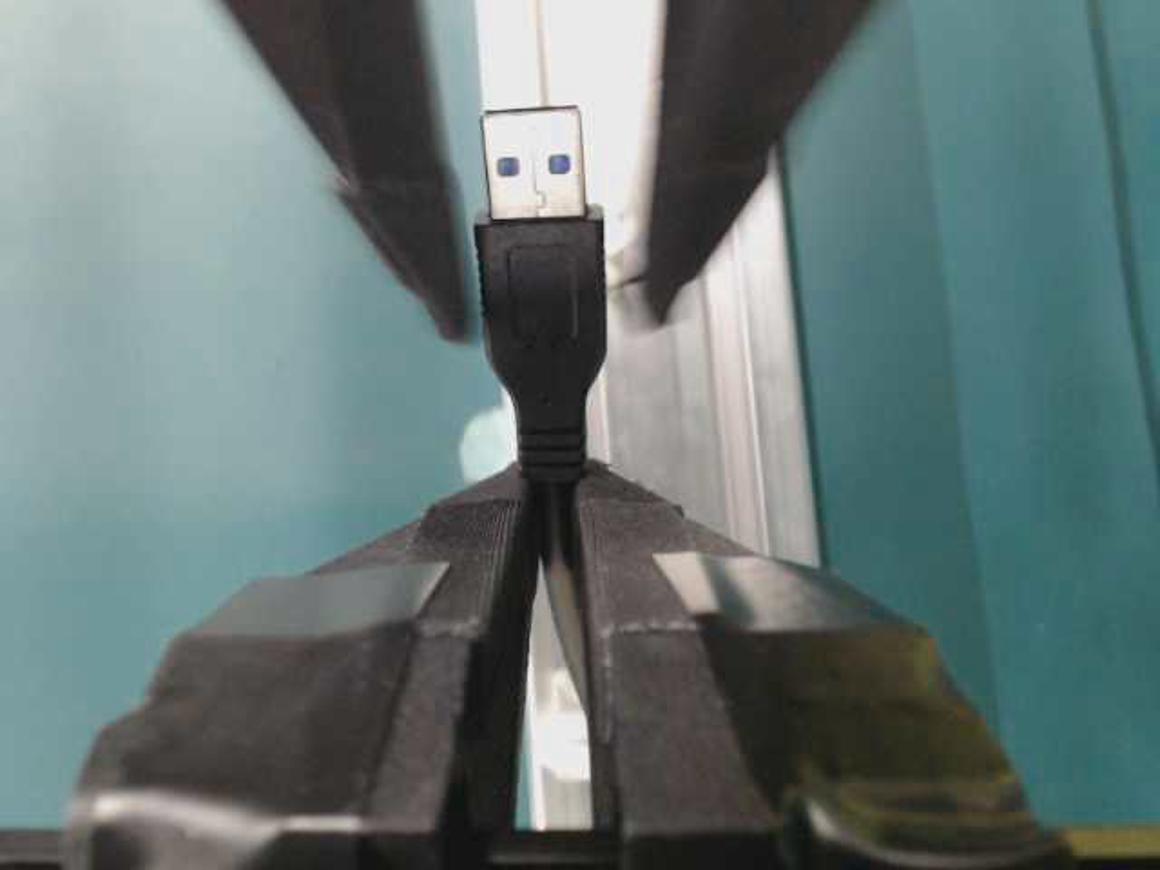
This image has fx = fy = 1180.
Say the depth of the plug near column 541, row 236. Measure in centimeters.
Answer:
roughly 14.5 centimeters
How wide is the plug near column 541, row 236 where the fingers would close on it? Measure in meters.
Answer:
roughly 0.015 meters
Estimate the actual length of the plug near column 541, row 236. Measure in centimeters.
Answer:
roughly 4.6 centimeters
